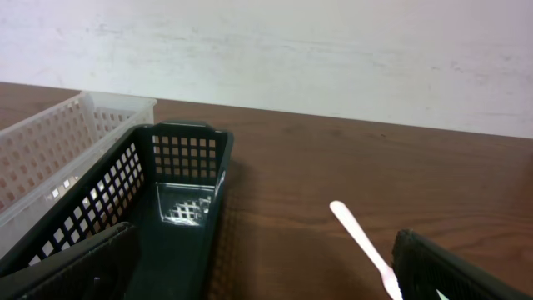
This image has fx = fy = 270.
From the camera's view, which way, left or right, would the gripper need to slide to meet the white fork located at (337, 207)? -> right
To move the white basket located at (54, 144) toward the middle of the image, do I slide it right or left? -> right
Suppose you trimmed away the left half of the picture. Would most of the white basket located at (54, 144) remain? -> no
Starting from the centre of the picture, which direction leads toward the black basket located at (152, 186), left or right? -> left
